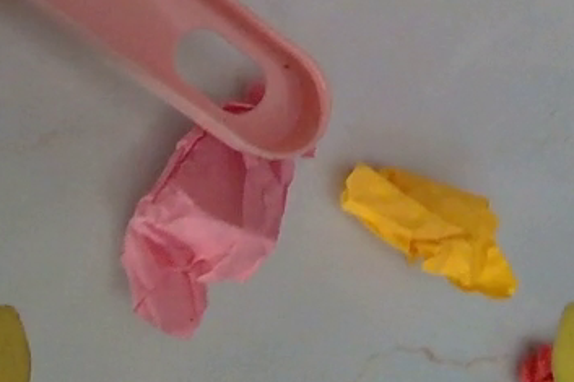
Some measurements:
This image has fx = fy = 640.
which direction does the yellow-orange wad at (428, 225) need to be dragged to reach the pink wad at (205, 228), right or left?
Left.
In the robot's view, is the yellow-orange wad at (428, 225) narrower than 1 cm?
No.
